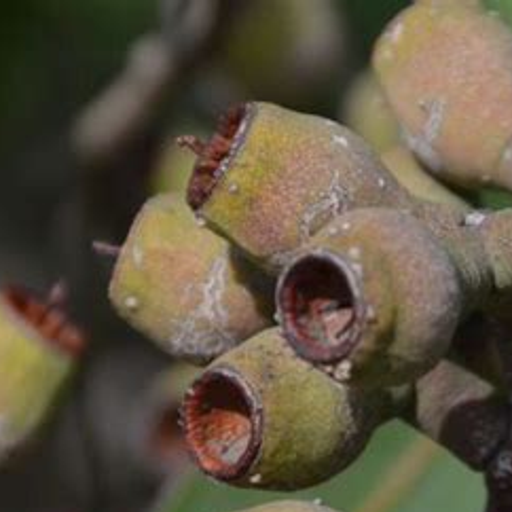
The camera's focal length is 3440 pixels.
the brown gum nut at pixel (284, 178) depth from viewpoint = 247 mm
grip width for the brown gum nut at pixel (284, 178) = 11 mm
